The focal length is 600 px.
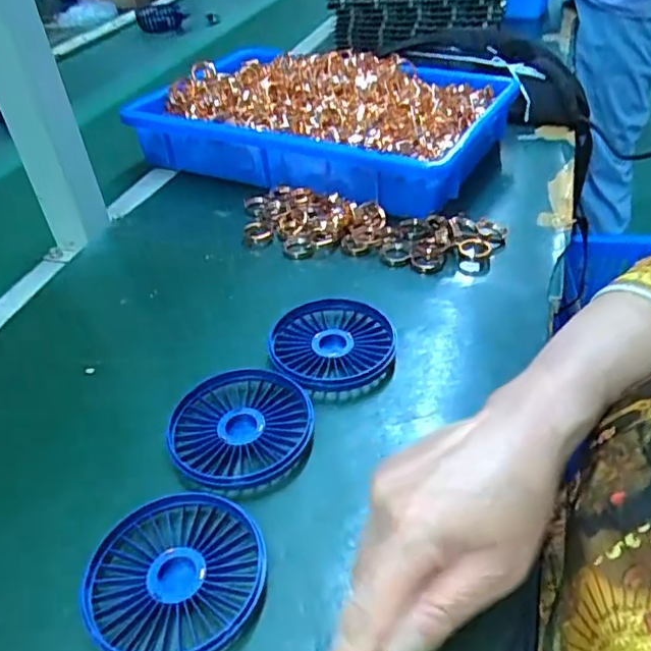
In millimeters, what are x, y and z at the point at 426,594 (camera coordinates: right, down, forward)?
(40, 106, 232)

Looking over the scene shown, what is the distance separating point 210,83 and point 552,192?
35.8 centimetres

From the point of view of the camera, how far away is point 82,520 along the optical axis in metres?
0.333

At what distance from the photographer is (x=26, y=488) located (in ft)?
1.161

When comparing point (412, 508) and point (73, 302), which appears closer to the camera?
point (412, 508)

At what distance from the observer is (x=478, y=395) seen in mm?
389

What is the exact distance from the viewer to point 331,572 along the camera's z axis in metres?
0.305

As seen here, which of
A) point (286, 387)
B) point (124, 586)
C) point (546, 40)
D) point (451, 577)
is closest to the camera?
point (451, 577)

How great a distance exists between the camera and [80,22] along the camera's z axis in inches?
39.56

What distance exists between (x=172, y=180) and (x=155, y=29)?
0.532m

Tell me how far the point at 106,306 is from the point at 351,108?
0.306 m

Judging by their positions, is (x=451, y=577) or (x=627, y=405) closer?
(x=451, y=577)

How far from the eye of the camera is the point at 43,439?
38.3 centimetres

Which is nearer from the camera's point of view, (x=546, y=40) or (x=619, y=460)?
(x=619, y=460)

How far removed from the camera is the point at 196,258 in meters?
0.517

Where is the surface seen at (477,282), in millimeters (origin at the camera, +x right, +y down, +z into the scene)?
(122, -34, 482)

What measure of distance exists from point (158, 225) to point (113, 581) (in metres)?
0.345

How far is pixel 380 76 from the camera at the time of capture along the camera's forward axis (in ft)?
2.128

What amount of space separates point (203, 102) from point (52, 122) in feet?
0.599

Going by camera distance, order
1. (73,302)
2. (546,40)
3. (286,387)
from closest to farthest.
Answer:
(286,387), (73,302), (546,40)

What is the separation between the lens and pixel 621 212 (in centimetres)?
125.4

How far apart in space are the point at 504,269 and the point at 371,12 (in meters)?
0.555

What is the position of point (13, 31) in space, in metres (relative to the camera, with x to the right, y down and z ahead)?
(-0.214, -0.202, 0.421)
